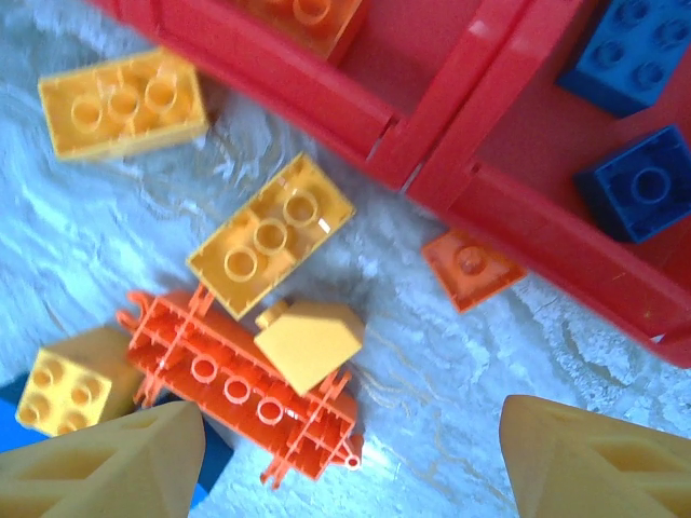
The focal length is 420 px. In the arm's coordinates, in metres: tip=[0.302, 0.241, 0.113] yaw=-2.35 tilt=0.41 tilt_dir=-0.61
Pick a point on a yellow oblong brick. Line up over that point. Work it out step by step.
Yellow oblong brick: at (270, 250)
Going straight down, the gripper lands at: (363, 348)
Offset right in the picture ≈ -0.037 m
Offset up in the picture ≈ 0.037 m
Picture right, in the arm's axes = (cos(yaw), sin(yaw)) = (cos(-2.35), sin(-2.35)) = (-0.703, -0.711)
Picture up, in the arm's axes = (-sin(yaw), cos(yaw)) = (0.711, -0.703)
Move = offset right × picture right + offset up × picture up = -0.037 × (-0.703, -0.711) + 0.037 × (0.711, -0.703) = (0.052, 0.000) m
Target = tip + move = (0.302, 0.241) + (0.052, 0.000) = (0.354, 0.241) m
Distance to move = √(0.052² + 0.000²) = 0.052 m
Lined up to begin with (within 0.02 m)? 0.052 ≥ 0.02, so no
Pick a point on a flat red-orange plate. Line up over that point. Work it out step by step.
Flat red-orange plate: at (243, 399)
Going straight down, the gripper lands at: (363, 348)
Offset right in the picture ≈ -0.050 m
Offset up in the picture ≈ -0.023 m
Picture right, in the arm's axes = (cos(yaw), sin(yaw)) = (cos(-2.35), sin(-2.35)) = (-0.703, -0.711)
Picture up, in the arm's axes = (-sin(yaw), cos(yaw)) = (0.711, -0.703)
Move = offset right × picture right + offset up × picture up = -0.050 × (-0.703, -0.711) + (-0.023) × (0.711, -0.703) = (0.019, 0.052) m
Target = tip + move = (0.302, 0.241) + (0.019, 0.052) = (0.321, 0.293) m
Distance to move = √(0.019² + 0.052²) = 0.055 m
Lined up to begin with (within 0.02 m)? 0.055 ≥ 0.02, so no
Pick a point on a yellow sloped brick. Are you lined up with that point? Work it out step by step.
Yellow sloped brick: at (308, 343)
Going straight down, the gripper lands at: (363, 348)
Offset right in the picture ≈ -0.021 m
Offset up in the picture ≈ 0.002 m
Picture right, in the arm's axes = (cos(yaw), sin(yaw)) = (cos(-2.35), sin(-2.35)) = (-0.703, -0.711)
Picture up, in the arm's axes = (-sin(yaw), cos(yaw)) = (0.711, -0.703)
Move = offset right × picture right + offset up × picture up = -0.021 × (-0.703, -0.711) + 0.002 × (0.711, -0.703) = (0.016, 0.014) m
Target = tip + move = (0.302, 0.241) + (0.016, 0.014) = (0.318, 0.255) m
Distance to move = √(0.016² + 0.014²) = 0.021 m
Lined up (within 0.02 m)? 0.021 ≥ 0.02, so no
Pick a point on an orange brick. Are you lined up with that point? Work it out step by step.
Orange brick: at (308, 16)
Going straight down, the gripper lands at: (363, 348)
Offset right in the picture ≈ -0.018 m
Offset up in the picture ≈ 0.124 m
Picture right, in the arm's axes = (cos(yaw), sin(yaw)) = (cos(-2.35), sin(-2.35)) = (-0.703, -0.711)
Picture up, in the arm's axes = (-sin(yaw), cos(yaw)) = (0.711, -0.703)
Move = offset right × picture right + offset up × picture up = -0.018 × (-0.703, -0.711) + 0.124 × (0.711, -0.703) = (0.101, -0.074) m
Target = tip + move = (0.302, 0.241) + (0.101, -0.074) = (0.403, 0.167) m
Distance to move = √(0.101² + (-0.074)²) = 0.125 m
Lined up (within 0.02 m)? 0.125 ≥ 0.02, so no
